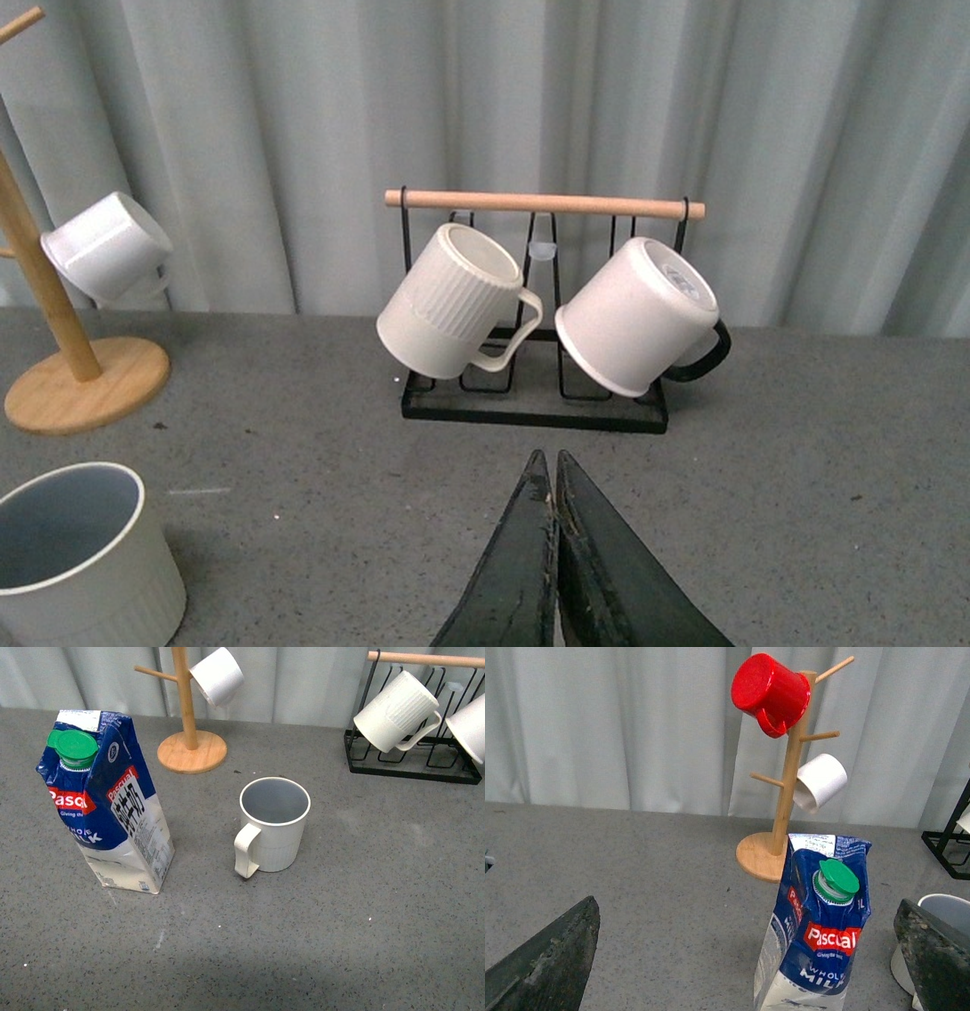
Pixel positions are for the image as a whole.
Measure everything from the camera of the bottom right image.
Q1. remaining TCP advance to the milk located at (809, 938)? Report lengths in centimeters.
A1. 11 cm.

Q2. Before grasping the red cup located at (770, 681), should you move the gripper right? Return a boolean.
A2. True

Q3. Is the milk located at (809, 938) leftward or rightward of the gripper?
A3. Right.

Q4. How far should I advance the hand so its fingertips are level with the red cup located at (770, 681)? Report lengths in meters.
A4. 0.34 m.

